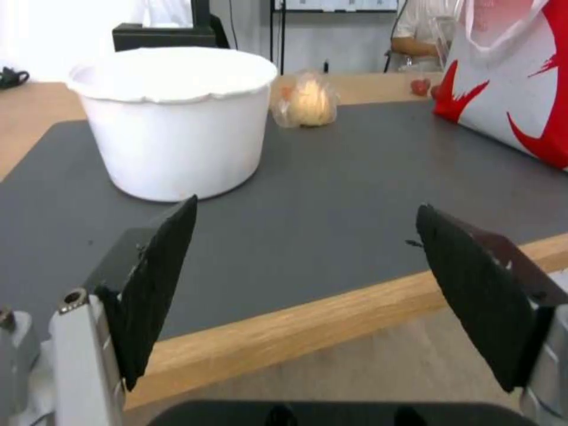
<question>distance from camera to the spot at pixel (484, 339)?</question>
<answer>91 mm</answer>
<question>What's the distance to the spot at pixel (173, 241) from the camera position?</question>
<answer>107 mm</answer>
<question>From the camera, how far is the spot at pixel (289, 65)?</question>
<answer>3069 mm</answer>
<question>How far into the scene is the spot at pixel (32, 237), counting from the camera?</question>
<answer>254 mm</answer>
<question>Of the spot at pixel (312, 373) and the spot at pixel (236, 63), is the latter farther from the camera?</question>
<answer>no</answer>
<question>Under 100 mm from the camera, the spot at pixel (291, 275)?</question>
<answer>no</answer>
